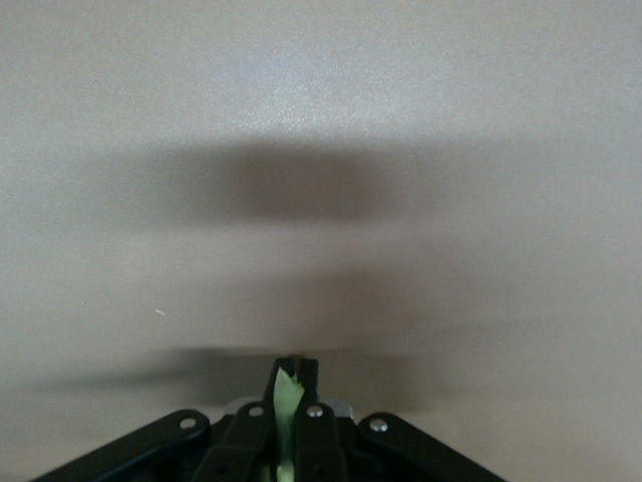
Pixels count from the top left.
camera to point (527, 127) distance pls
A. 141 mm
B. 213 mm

A

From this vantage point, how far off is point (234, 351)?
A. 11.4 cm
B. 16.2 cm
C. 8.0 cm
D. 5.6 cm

B

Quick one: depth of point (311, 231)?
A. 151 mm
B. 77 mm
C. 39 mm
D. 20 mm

A

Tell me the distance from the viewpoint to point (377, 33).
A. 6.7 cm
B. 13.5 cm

B

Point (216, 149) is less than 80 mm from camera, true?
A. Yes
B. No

B

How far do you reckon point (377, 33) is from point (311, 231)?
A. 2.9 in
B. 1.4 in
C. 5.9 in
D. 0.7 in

A

